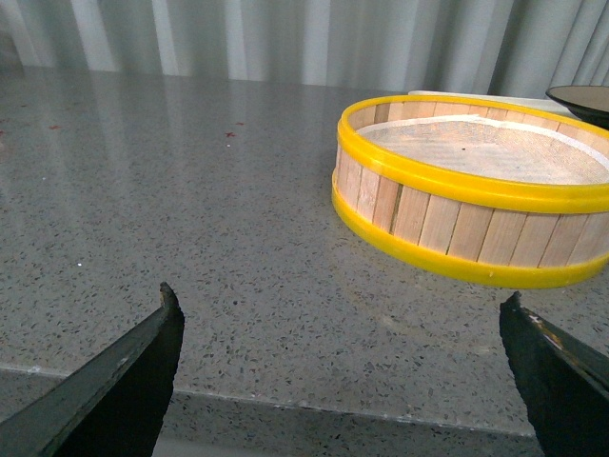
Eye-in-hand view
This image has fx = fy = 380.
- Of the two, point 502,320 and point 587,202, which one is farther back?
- point 587,202
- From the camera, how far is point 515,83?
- about 28.3 inches
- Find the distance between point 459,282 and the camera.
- about 9.2 inches
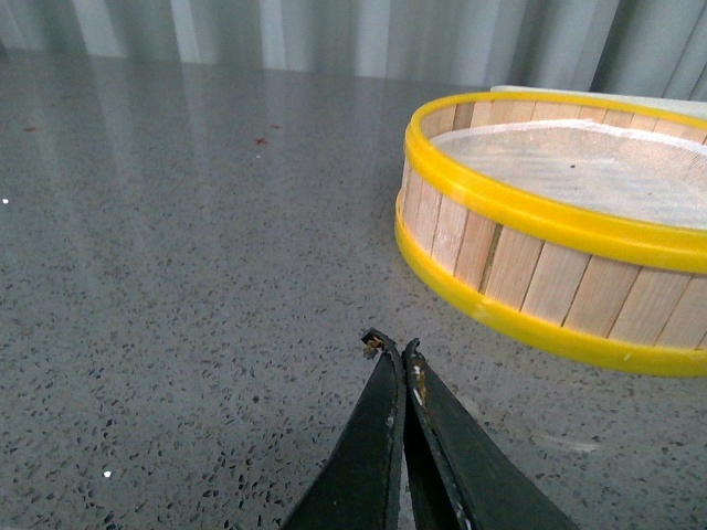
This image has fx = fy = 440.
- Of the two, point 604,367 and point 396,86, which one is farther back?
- point 396,86
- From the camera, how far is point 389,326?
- about 8.1 inches
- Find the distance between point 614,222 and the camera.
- about 6.2 inches
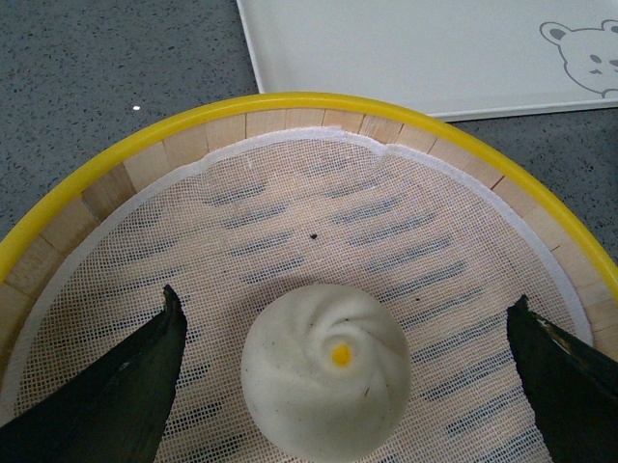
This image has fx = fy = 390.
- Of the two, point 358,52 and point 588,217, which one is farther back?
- point 358,52
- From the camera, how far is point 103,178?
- about 5.3 inches
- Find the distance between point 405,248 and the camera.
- about 6.9 inches
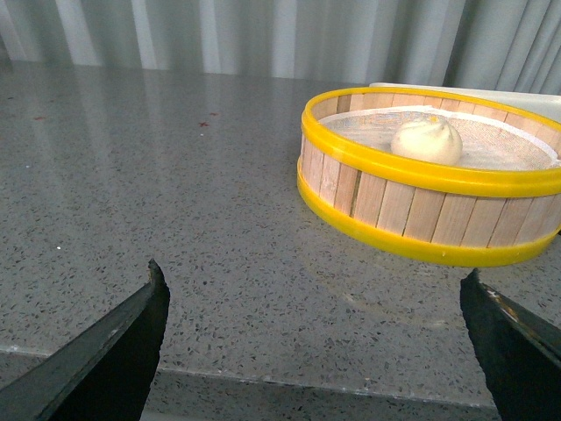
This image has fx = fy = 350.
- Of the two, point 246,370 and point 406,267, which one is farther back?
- point 406,267
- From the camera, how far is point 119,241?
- about 9.4 inches
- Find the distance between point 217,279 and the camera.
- about 8.3 inches
